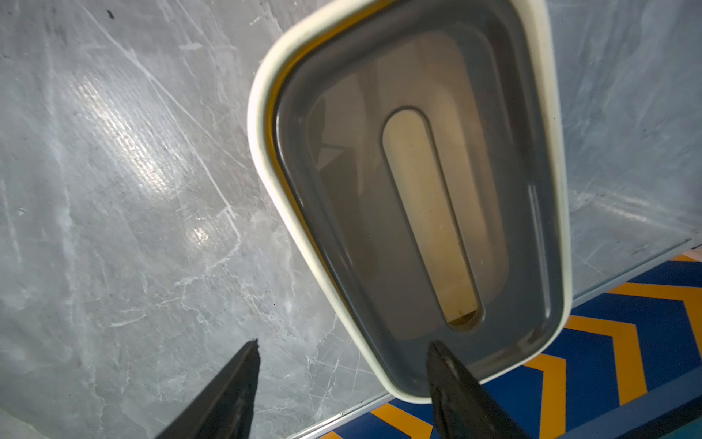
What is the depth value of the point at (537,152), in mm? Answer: 113
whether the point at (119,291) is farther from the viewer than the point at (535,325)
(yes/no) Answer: Yes.
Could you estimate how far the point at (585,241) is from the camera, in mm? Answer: 227
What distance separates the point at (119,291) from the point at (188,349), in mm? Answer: 67
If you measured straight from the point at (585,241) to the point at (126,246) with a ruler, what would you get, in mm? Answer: 377
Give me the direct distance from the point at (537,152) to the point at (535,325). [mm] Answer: 101
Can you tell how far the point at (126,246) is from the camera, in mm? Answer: 167
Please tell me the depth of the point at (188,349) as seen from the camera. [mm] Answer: 203
